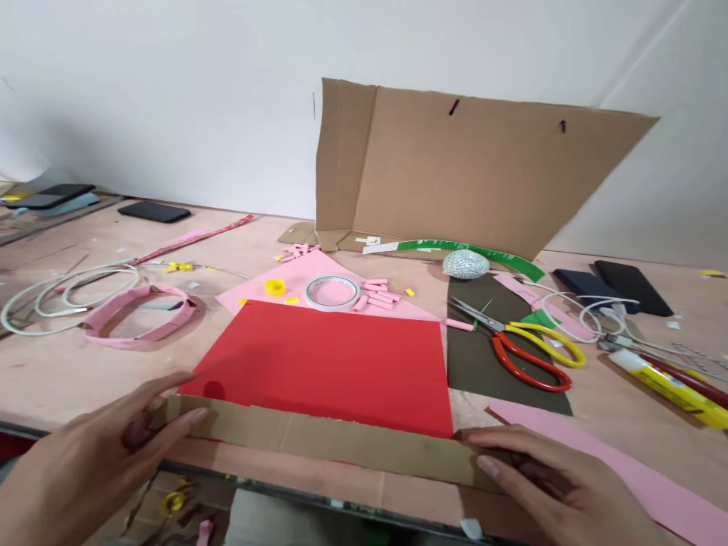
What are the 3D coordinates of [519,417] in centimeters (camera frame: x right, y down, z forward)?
(17.2, 21.3, 27.3)

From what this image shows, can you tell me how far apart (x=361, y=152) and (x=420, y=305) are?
14.95 inches

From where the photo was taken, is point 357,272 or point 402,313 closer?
point 402,313

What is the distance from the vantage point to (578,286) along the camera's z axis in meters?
0.468

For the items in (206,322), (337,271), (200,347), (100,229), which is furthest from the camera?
(100,229)

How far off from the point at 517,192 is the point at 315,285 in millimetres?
425

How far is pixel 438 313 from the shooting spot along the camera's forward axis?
39.2 centimetres

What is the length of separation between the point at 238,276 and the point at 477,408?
0.429 meters

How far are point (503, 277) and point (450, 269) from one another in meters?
0.129

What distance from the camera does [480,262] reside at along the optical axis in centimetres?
44.0

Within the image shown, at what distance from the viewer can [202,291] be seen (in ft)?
1.270

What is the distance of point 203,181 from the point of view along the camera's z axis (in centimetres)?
64.6

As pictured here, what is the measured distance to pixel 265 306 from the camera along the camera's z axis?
375mm

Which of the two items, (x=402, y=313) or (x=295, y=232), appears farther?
(x=295, y=232)

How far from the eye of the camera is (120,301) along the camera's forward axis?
34.6 cm

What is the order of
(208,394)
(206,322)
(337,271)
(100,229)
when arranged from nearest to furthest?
(208,394), (206,322), (337,271), (100,229)

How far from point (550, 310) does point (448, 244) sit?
243mm

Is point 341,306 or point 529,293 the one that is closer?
point 341,306

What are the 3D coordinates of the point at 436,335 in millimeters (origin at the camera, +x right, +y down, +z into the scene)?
(102, 117, 344)

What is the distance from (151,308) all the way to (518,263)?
26.00 inches

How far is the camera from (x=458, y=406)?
282mm

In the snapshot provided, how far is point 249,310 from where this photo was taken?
0.367 metres

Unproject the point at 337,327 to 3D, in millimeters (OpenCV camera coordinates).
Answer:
(-38, 105, 346)
